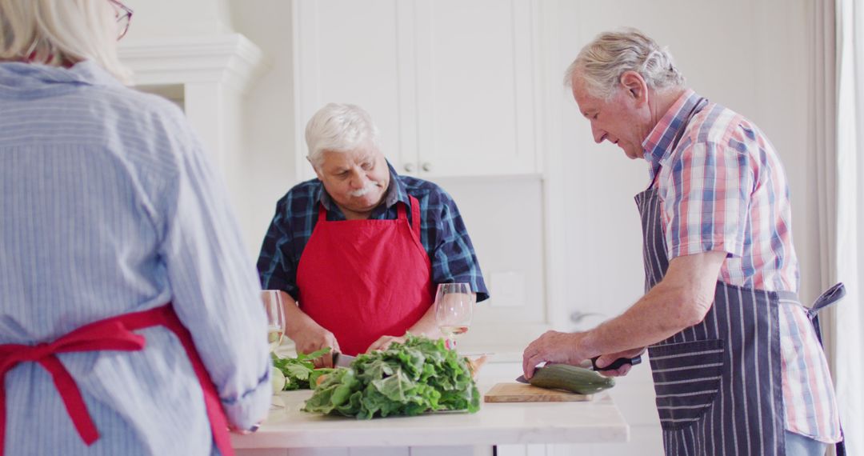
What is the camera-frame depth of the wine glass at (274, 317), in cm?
172.3
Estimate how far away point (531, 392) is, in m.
1.679
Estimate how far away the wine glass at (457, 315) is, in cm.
188.2
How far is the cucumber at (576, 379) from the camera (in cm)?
170.3
